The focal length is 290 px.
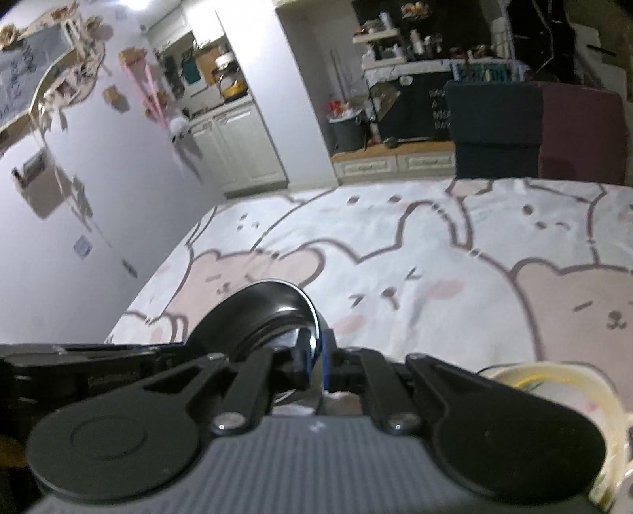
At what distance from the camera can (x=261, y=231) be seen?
0.617 meters

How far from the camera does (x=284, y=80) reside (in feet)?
5.839

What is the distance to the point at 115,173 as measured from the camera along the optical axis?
2.575ft

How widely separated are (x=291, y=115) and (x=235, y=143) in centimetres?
64.2

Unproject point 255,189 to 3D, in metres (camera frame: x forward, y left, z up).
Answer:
(2.686, 0.586, 0.751)

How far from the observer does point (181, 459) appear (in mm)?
41

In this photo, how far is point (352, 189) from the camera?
626 millimetres

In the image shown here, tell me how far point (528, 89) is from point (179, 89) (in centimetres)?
317.5

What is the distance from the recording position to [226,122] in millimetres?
2199

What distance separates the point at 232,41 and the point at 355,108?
1.082 m

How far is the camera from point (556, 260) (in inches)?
12.57

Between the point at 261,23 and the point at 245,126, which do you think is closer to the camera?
the point at 261,23

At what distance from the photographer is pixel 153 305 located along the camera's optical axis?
1.804 ft

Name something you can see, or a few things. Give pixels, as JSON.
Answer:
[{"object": "cream bowl", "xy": [574, 388]}]

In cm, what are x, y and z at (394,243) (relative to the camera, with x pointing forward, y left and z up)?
(45.7, -12.3, 4.0)

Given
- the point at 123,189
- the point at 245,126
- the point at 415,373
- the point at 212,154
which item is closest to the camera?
the point at 415,373

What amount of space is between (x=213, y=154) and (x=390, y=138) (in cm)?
160.5

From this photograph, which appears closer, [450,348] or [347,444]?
[347,444]
